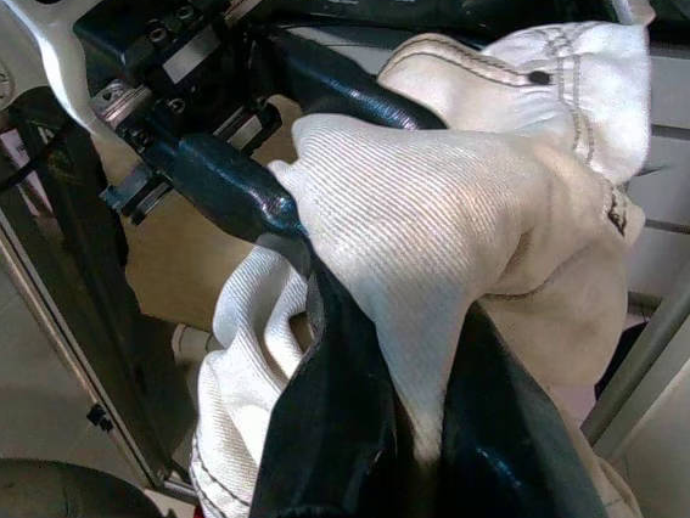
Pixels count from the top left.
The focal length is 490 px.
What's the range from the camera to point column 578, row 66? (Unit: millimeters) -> 140 mm
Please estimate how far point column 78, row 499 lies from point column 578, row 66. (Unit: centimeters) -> 51.8 cm
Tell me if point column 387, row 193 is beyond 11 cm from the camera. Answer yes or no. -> no
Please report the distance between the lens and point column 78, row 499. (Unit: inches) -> 17.9 in
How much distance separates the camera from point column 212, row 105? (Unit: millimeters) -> 158 mm
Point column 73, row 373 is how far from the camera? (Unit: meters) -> 0.768 m
